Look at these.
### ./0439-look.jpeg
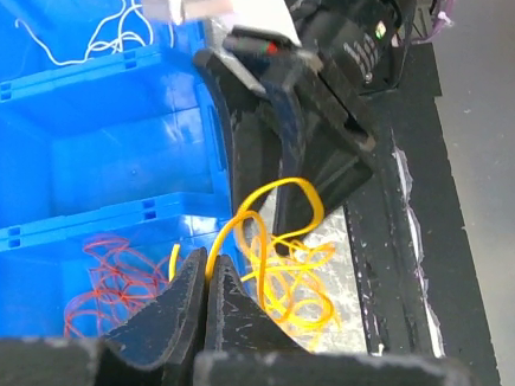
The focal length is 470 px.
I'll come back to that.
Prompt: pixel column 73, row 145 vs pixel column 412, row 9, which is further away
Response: Pixel column 73, row 145.

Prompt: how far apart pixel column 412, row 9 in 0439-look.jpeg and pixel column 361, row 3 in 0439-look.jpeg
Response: 4.3 cm.

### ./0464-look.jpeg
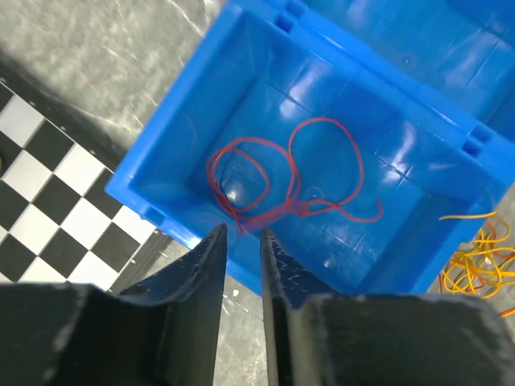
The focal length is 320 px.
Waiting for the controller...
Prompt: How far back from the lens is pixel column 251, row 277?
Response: 19.5 cm.

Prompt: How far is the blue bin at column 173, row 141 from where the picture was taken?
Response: 21.4 cm.

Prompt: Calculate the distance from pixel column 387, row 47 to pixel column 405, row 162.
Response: 11.4 cm.

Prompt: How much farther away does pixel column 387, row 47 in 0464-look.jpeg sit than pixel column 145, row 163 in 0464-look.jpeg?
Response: 9.5 cm.

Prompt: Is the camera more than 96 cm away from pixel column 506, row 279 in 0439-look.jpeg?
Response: No.

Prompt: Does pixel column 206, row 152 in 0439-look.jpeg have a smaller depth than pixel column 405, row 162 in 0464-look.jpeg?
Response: No.

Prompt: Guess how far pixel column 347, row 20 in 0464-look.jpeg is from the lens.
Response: 29.2 cm.

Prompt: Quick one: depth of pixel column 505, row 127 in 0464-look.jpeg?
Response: 26.8 cm.

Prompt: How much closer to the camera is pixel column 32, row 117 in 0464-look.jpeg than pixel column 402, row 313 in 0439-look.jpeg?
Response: 19.0 cm.

